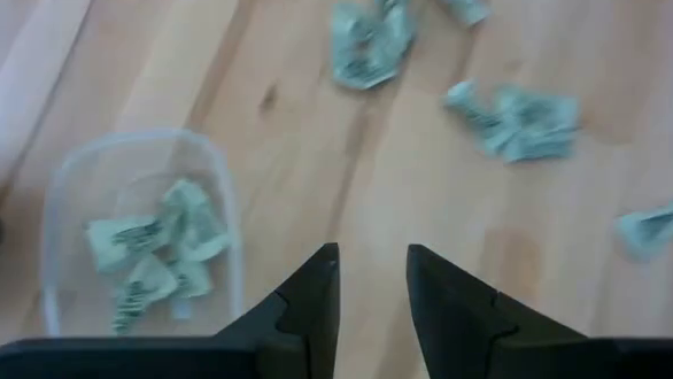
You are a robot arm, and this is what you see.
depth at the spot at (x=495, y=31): 28.0 cm.
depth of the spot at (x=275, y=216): 24.7 cm.
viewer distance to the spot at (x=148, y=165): 24.9 cm.
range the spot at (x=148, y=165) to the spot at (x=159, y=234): 5.3 cm.
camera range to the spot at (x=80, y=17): 26.6 cm.
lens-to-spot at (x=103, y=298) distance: 23.2 cm.
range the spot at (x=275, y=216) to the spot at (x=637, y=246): 25.0 cm.
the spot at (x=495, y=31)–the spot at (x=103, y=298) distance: 33.0 cm.
